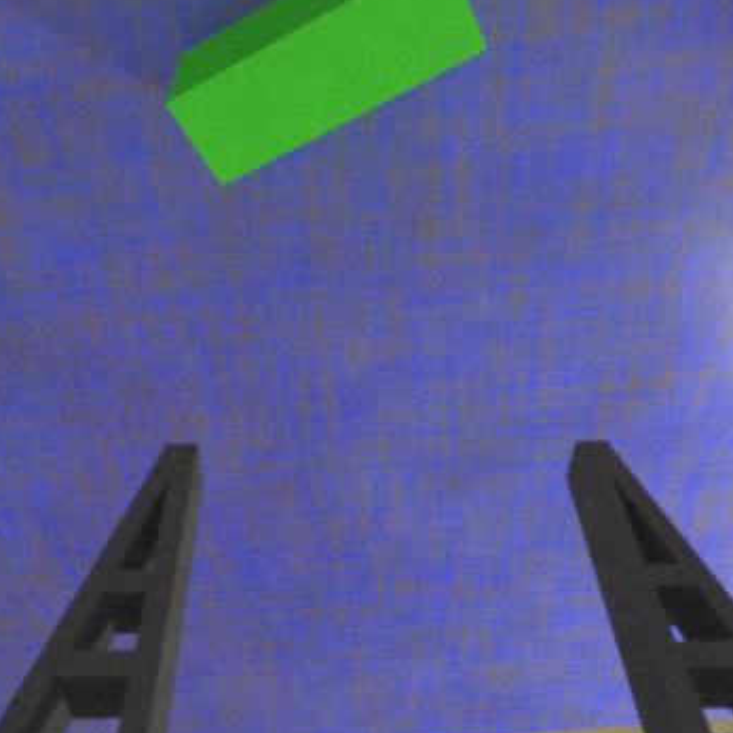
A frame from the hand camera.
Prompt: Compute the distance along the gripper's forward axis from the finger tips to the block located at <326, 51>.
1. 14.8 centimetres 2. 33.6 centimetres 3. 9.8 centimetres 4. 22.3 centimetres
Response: 1.

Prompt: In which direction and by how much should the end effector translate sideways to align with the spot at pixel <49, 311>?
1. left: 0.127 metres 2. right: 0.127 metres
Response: 1.

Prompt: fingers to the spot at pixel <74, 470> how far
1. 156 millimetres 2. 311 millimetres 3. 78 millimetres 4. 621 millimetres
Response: 2.

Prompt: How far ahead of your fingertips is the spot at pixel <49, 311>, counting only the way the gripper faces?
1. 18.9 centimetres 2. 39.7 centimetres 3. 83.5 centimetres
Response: 1.

